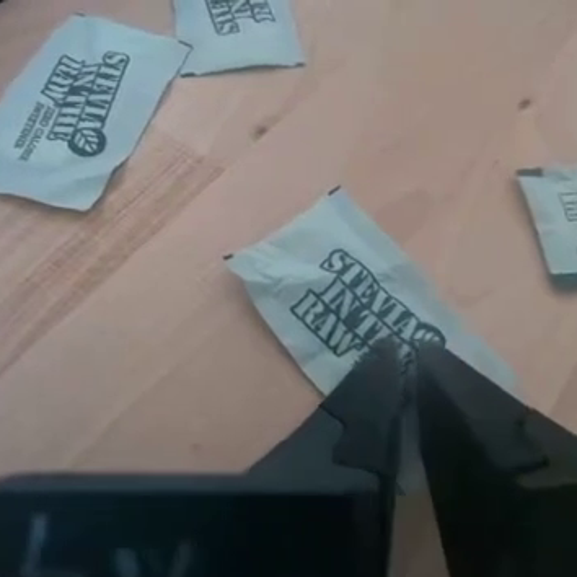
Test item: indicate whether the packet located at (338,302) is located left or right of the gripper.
Left
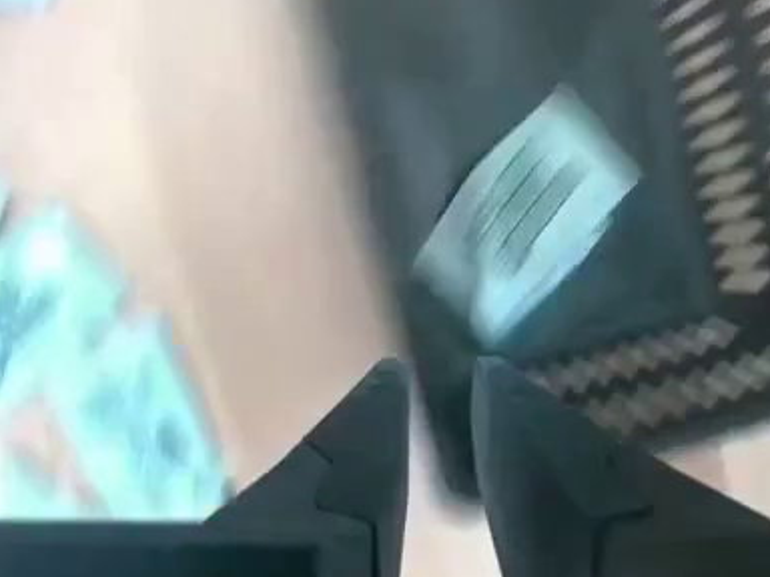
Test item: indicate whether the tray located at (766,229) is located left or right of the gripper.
Right
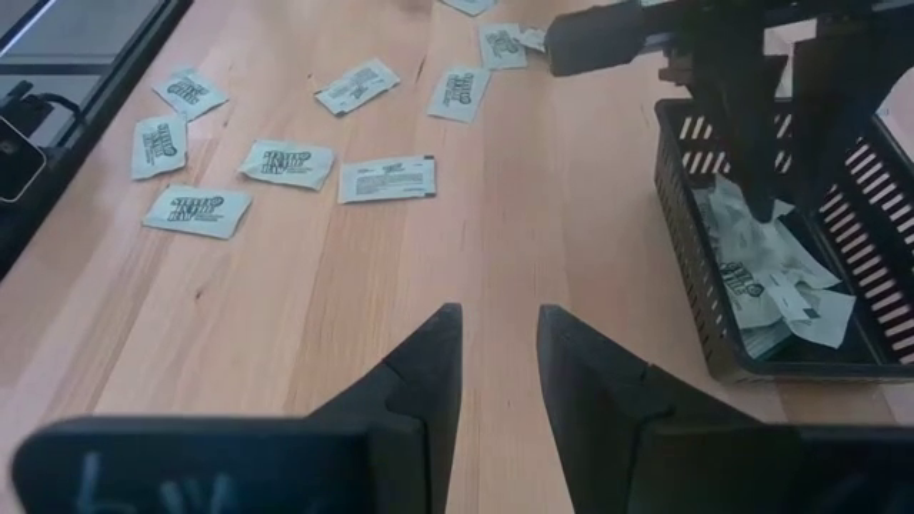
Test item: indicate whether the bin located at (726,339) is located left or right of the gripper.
Right
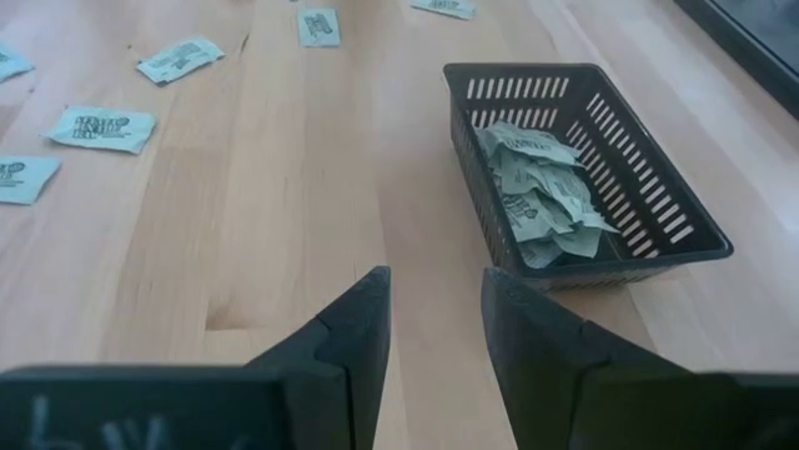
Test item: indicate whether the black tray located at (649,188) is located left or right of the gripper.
Right
